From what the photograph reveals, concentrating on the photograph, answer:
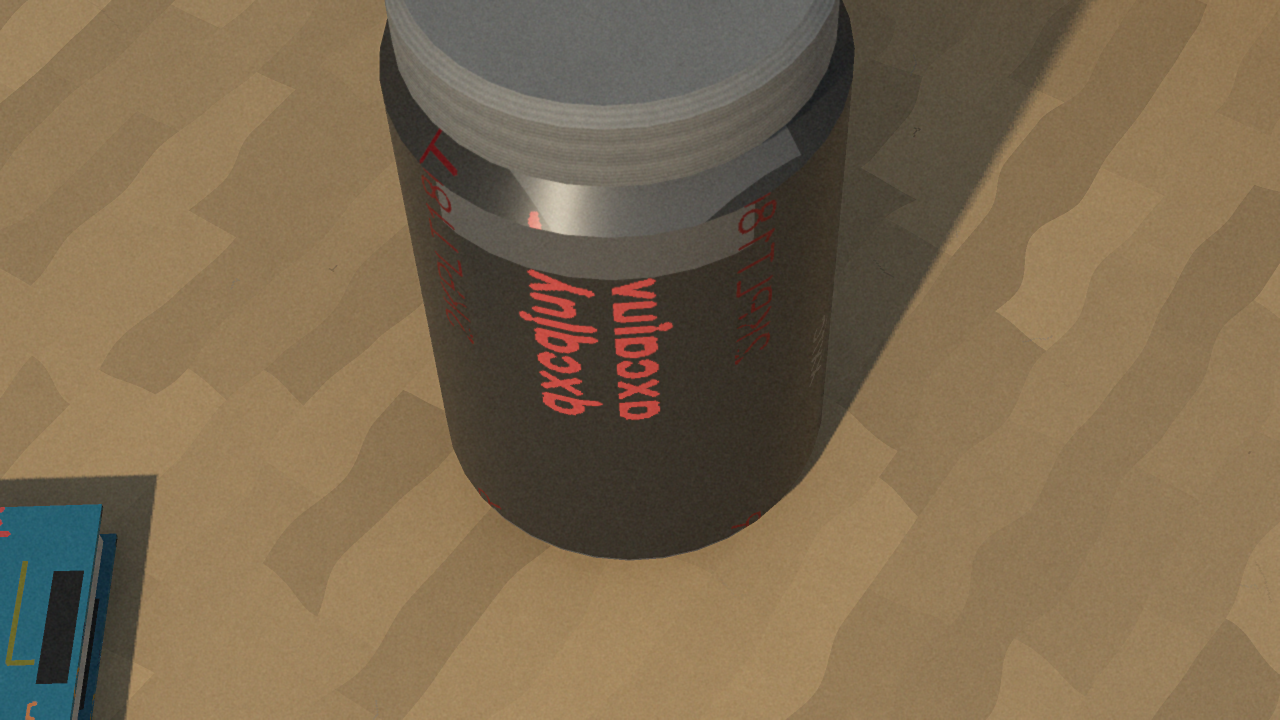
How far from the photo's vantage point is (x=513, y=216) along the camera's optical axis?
0.257 metres

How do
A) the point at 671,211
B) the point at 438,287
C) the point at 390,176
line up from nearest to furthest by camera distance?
the point at 671,211 → the point at 438,287 → the point at 390,176

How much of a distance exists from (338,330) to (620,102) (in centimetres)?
13.3

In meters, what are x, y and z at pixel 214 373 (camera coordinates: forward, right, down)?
(0.357, -0.075, 0.002)

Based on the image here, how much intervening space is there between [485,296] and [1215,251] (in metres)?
0.155

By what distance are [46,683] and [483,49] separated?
5.18 inches

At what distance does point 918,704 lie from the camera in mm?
318

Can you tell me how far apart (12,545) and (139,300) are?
2.30 inches

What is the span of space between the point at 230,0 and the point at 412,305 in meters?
0.087

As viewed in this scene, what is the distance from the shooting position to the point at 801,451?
32.9cm

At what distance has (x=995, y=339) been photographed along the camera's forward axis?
0.357 meters

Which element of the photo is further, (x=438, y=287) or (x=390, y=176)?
(x=390, y=176)

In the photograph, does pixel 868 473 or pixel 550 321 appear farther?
pixel 868 473

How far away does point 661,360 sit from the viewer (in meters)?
0.280

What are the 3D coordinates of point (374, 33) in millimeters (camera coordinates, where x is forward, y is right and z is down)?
(402, -53, -65)

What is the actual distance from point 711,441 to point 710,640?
0.134 feet

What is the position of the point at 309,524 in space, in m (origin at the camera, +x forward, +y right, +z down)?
(0.339, -0.056, 0.028)

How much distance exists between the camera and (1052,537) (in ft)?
1.097

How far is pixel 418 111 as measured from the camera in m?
0.264

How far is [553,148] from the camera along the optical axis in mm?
246

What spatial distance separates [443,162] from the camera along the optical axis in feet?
0.856

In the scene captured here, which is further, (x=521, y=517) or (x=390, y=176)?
(x=390, y=176)

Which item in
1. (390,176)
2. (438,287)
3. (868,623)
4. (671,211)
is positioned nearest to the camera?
(671,211)
